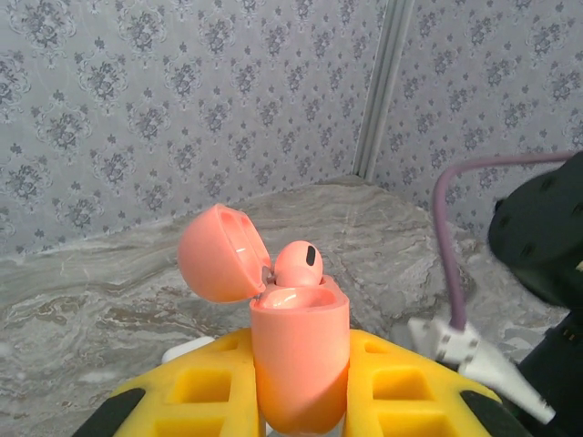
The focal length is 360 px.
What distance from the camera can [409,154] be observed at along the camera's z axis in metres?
0.868

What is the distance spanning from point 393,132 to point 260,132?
1.207ft

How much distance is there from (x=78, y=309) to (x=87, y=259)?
0.103 m

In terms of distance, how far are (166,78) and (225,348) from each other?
54.1cm

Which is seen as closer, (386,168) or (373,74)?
(373,74)

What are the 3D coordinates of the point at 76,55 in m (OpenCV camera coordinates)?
(-0.273, -0.208, 0.452)

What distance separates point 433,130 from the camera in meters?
0.810

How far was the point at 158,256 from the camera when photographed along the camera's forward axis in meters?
0.533

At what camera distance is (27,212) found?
0.504 meters

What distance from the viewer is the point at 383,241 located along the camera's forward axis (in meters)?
0.652

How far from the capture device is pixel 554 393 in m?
0.179

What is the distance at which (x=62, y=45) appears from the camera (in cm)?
44.0

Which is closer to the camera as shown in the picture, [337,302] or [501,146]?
[337,302]

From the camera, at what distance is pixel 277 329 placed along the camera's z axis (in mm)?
68

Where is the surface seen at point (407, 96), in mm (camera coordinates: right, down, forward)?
(277, -286, 836)

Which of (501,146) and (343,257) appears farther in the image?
(501,146)

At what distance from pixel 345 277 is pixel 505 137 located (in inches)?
17.74
